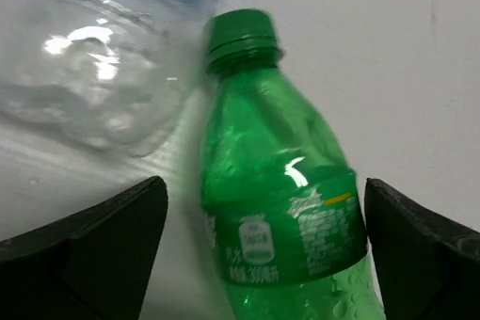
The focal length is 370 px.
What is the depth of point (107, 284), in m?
0.101
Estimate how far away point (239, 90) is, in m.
0.132
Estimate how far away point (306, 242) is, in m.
0.111
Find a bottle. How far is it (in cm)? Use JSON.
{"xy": [279, 193], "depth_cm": 11.2}
